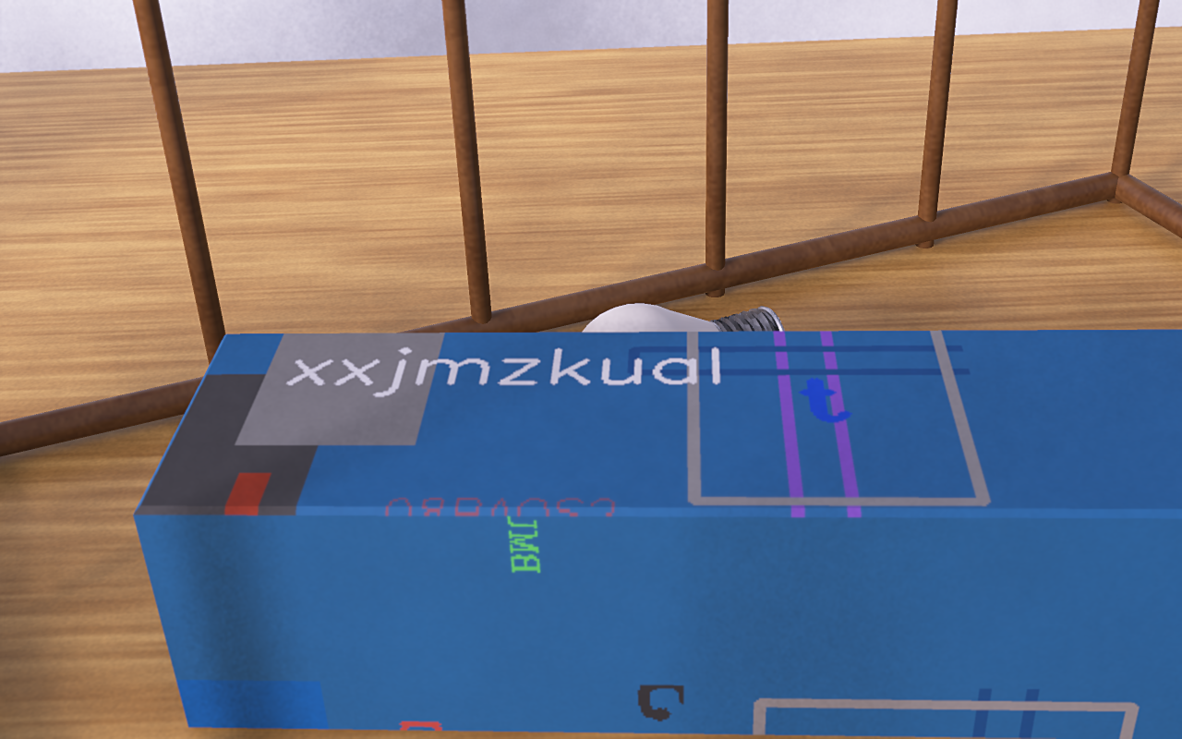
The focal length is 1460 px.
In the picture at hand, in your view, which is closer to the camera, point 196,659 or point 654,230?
point 196,659

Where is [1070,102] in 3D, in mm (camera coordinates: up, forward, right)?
(69, 378, 125)

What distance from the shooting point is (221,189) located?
0.353m

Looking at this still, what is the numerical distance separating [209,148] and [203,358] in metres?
0.105

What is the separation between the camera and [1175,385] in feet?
0.645

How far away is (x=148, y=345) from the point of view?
11.50 inches

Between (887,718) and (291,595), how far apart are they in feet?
0.264

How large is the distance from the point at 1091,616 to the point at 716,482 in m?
0.050

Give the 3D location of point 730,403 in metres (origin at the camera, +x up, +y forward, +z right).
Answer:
(-0.005, 0.197, 0.019)

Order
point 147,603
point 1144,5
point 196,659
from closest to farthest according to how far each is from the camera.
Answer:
point 196,659 → point 147,603 → point 1144,5

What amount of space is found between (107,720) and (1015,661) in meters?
0.125

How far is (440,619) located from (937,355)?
0.257 feet

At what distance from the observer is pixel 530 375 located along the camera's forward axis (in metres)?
0.205

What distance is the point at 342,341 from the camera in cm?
21.4

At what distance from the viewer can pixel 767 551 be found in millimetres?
180

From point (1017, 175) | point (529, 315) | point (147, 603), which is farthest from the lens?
point (1017, 175)

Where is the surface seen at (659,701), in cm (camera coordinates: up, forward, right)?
(-4.4, 19.5, 0.9)

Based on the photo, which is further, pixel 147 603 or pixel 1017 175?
pixel 1017 175

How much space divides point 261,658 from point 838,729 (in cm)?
7.8

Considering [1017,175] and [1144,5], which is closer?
[1144,5]

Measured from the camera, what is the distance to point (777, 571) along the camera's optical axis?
18.2 cm

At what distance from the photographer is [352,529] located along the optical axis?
0.182 metres

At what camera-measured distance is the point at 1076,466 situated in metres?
0.182
